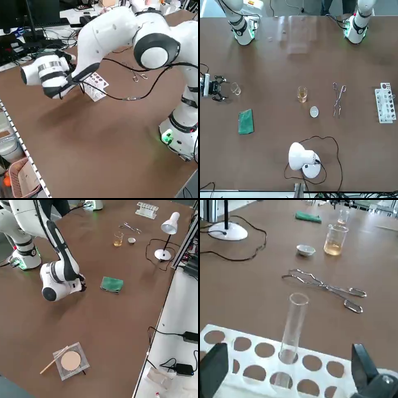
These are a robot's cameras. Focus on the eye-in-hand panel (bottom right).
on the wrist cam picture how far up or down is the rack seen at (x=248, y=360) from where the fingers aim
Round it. 0.05 m down
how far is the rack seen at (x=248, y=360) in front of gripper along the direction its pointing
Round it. 0.07 m
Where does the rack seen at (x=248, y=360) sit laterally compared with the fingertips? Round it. 0.05 m to the left
